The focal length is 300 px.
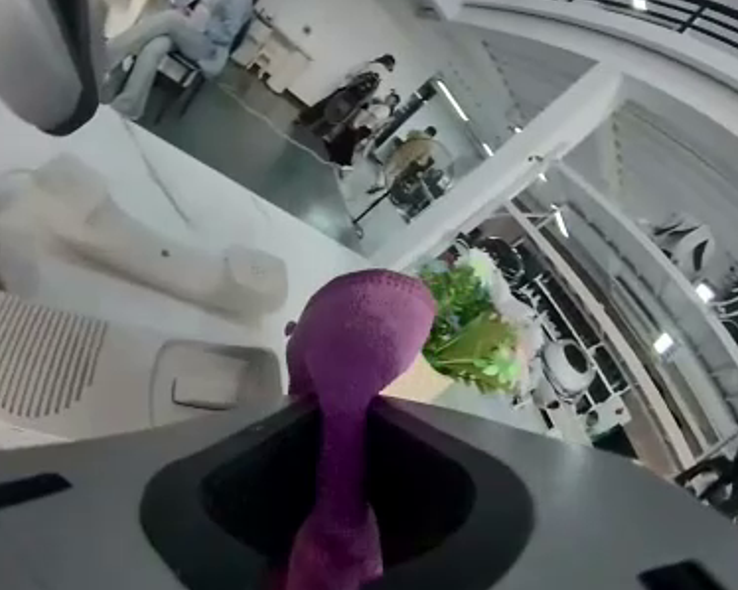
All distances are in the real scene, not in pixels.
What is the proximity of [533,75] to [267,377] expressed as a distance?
377.7 cm

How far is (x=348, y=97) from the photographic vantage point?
11.460 feet

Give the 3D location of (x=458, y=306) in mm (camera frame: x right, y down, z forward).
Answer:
(87, 12, 286)

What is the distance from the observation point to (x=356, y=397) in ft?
0.343

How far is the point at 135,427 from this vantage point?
9.4cm

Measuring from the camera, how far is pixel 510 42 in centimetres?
216.1

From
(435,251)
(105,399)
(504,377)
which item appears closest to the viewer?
(105,399)

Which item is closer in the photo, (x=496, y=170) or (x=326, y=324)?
(x=326, y=324)

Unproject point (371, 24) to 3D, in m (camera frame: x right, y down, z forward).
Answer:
(0.100, -3.625, 3.053)

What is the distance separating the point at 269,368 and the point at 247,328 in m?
0.105

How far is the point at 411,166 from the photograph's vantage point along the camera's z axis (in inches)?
155.07

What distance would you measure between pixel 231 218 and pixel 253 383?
23.5 centimetres

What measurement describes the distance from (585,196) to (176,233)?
2.098 meters

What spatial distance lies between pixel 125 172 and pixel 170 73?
1.714 metres

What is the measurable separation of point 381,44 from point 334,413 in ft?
15.561

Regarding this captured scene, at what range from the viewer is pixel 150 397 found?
0.105 m

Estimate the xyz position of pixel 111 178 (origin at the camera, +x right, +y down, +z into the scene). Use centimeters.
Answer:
(-22.9, -9.7, 19.7)

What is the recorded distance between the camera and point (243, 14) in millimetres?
1041

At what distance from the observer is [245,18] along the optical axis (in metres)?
1.081

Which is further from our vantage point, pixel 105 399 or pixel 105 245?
pixel 105 245

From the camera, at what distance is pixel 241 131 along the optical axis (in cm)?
235.7

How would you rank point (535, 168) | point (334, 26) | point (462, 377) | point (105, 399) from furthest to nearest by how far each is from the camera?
point (334, 26) → point (535, 168) → point (462, 377) → point (105, 399)

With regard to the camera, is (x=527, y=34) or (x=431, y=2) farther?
(x=431, y=2)
